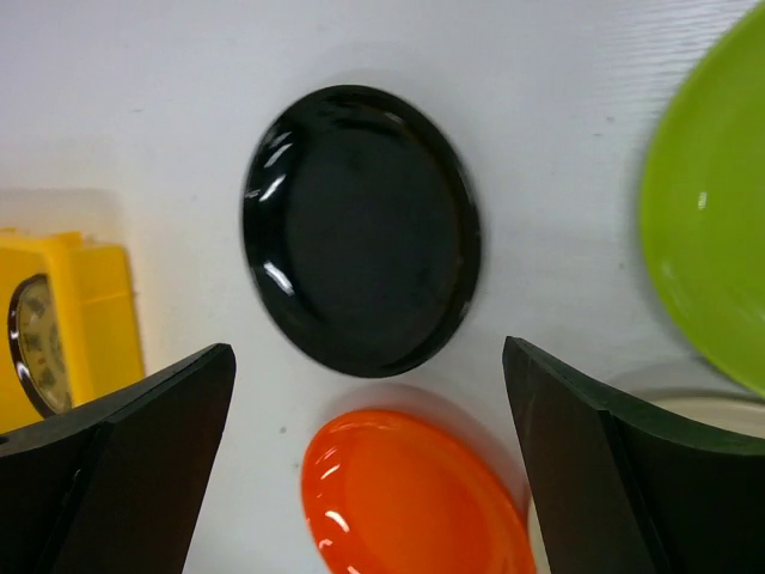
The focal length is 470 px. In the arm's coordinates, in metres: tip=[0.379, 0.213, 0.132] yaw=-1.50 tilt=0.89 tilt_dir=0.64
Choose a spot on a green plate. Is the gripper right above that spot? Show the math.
Green plate: pixel (702, 202)
Spot straight below the gripper: (486, 301)
Gap right in the picture ≈ 0.085 m
Gap up in the picture ≈ 0.046 m
Picture right, in the arm's axes = (cos(yaw), sin(yaw)) = (cos(-1.50), sin(-1.50)) = (0.071, -0.997)
Picture up, in the arm's axes = (-sin(yaw), cos(yaw)) = (0.997, 0.071)
Move = gap right × picture right + gap up × picture up = 0.085 × (0.071, -0.997) + 0.046 × (0.997, 0.071) = (0.052, -0.081) m
Target = tip + move = (0.379, 0.213) + (0.052, -0.081) = (0.431, 0.132) m
Distance to move = √(0.052² + (-0.081)²) = 0.096 m
Lined up (within 0.02 m)? 0.096 ≥ 0.02, so no
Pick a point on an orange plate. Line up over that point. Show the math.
Orange plate: pixel (399, 499)
Spot straight below the gripper: (486, 301)
Gap right in the picture ≈ -0.052 m
Gap up in the picture ≈ -0.126 m
Picture right, in the arm's axes = (cos(yaw), sin(yaw)) = (cos(-1.50), sin(-1.50)) = (0.071, -0.997)
Picture up, in the arm's axes = (-sin(yaw), cos(yaw)) = (0.997, 0.071)
Move = gap right × picture right + gap up × picture up = -0.052 × (0.071, -0.997) + (-0.126) × (0.997, 0.071) = (-0.129, 0.043) m
Target = tip + move = (0.379, 0.213) + (-0.129, 0.043) = (0.250, 0.256) m
Distance to move = √((-0.129)² + 0.043²) = 0.136 m
Lined up before the move (within 0.02 m)? 0.136 ≥ 0.02, so no
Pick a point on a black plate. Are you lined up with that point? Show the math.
Black plate: pixel (360, 215)
Spot straight below the gripper: (486, 301)
Gap right in the picture ≈ -0.068 m
Gap up in the picture ≈ 0.042 m
Picture right, in the arm's axes = (cos(yaw), sin(yaw)) = (cos(-1.50), sin(-1.50)) = (0.071, -0.997)
Picture up, in the arm's axes = (-sin(yaw), cos(yaw)) = (0.997, 0.071)
Move = gap right × picture right + gap up × picture up = -0.068 × (0.071, -0.997) + 0.042 × (0.997, 0.071) = (0.037, 0.071) m
Target = tip + move = (0.379, 0.213) + (0.037, 0.071) = (0.416, 0.284) m
Distance to move = √(0.037² + 0.071²) = 0.080 m
Lined up (within 0.02 m)? 0.080 ≥ 0.02, so no
